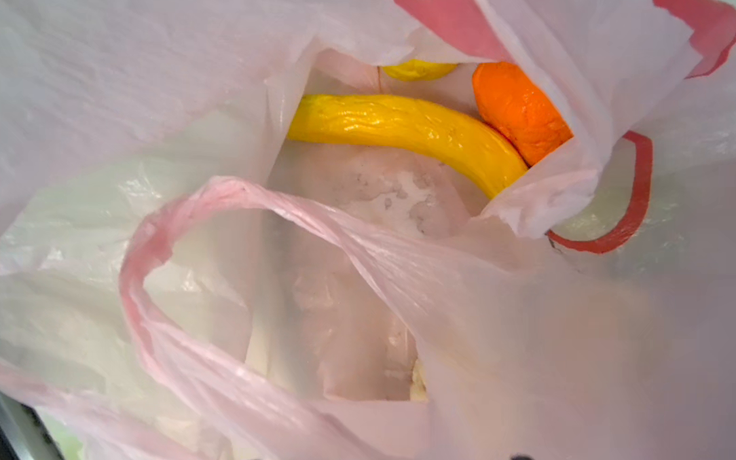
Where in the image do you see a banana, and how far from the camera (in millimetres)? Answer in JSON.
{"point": [410, 130], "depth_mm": 267}

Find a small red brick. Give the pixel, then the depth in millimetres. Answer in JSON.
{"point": null, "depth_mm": null}

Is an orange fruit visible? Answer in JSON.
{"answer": true}

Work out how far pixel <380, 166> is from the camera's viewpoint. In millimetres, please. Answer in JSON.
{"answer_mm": 287}

